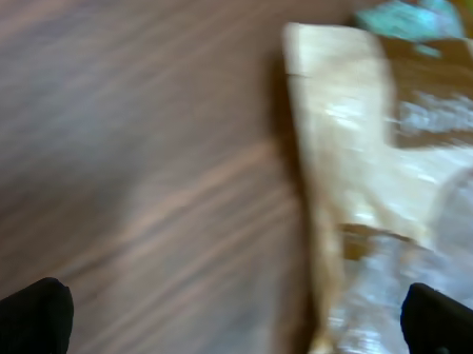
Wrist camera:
Projected onto the approach axis, the distance from the fingertips to the tan PanTree snack bag seen at column 406, row 106 comes to 92 mm.
The tan PanTree snack bag seen at column 406, row 106 lies to the gripper's right.
In the end effector frame, the vertical misalignment between the approach axis and the tan PanTree snack bag seen at column 406, row 106 is 31 mm up.
